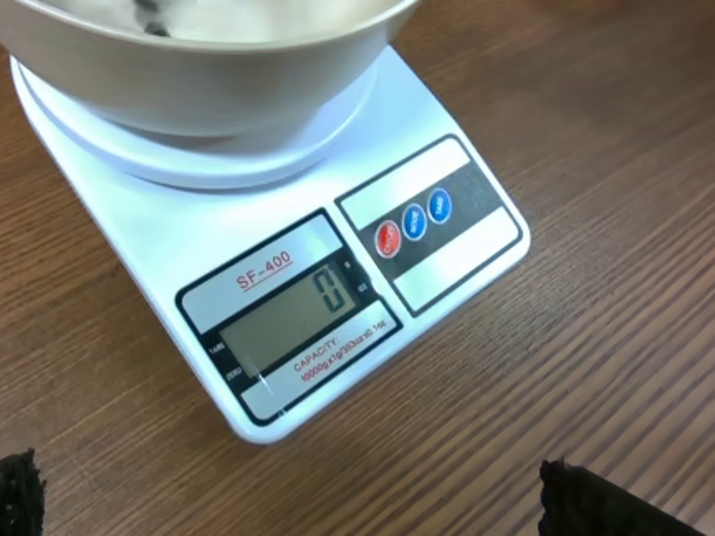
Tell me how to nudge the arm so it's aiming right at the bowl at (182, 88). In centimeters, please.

Move the gripper 3.1 centimeters to the left and 6.0 centimeters up.

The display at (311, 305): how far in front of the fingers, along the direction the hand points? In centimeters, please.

Around 10.7 centimeters to go.

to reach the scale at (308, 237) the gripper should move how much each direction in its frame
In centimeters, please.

0.2 centimeters to the right, 0.3 centimeters up and 12.4 centimeters forward in the hand's frame.

